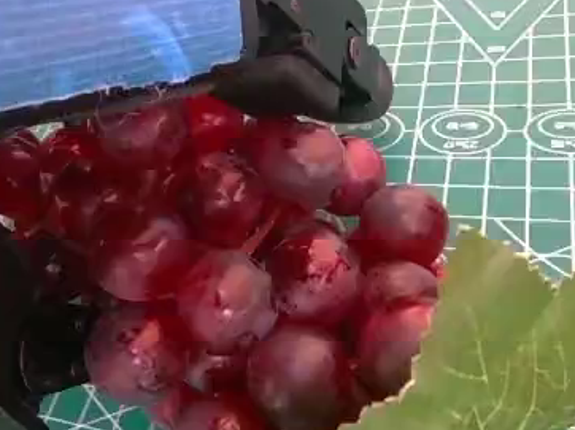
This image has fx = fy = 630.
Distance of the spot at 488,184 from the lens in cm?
15.9
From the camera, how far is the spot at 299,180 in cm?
11.6
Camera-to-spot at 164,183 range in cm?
11.3
